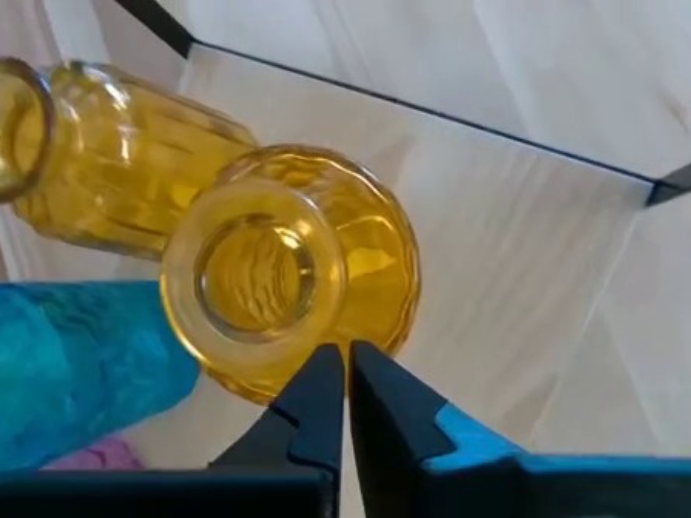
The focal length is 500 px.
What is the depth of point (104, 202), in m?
0.139
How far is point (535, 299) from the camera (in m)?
0.186
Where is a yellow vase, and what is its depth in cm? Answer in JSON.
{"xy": [85, 147], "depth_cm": 13.1}
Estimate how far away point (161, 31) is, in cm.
21.2
